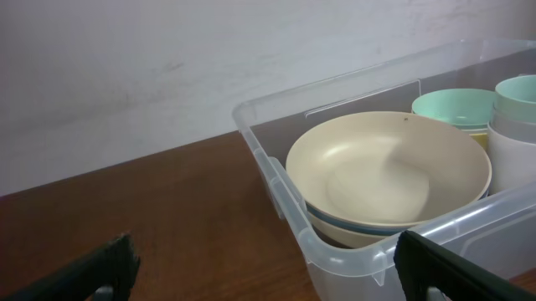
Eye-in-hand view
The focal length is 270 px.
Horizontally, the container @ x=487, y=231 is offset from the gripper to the right.
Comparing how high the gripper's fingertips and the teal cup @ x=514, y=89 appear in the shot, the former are lower.
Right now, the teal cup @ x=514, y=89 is 31.4 cm from the gripper tips.
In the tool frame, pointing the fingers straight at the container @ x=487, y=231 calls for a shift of 12.1 cm right and 3.3 cm down.
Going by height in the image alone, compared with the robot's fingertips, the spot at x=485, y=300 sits lower.
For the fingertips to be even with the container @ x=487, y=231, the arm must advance 4.4 cm.
